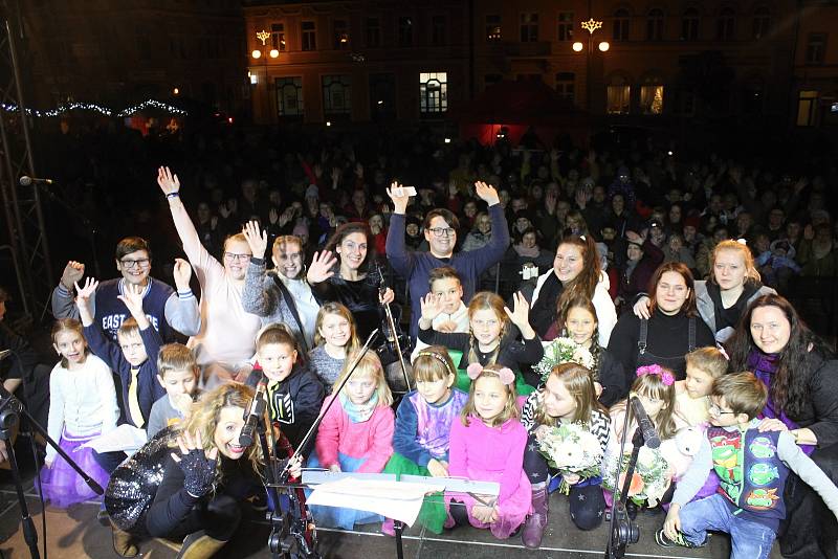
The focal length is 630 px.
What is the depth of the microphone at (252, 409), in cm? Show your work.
Edge pixels: (265, 382), (241, 446)
True span across the line of sight ≈ 23.2 cm
Span in the image = √((265 - 241)² + (446 - 382)²) = 68 px
Distance = focal length × true span / span in the image = 630 × 23.2 / 68 = 214.9 cm
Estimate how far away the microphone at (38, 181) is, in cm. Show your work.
Edge pixels: (18, 181), (53, 181)
True span across the line of sight ≈ 32.7 cm
Span in the image = 53 - 18 = 35 px
Distance = focal length × true span / span in the image = 630 × 32.7 / 35 = 588.6 cm
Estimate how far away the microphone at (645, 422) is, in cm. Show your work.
Edge pixels: (634, 395), (655, 448)
True span across the line of sight ≈ 18.2 cm
Span in the image = √((655 - 634)² + (448 - 395)²) = 57 px
Distance = focal length × true span / span in the image = 630 × 18.2 / 57 = 201.2 cm
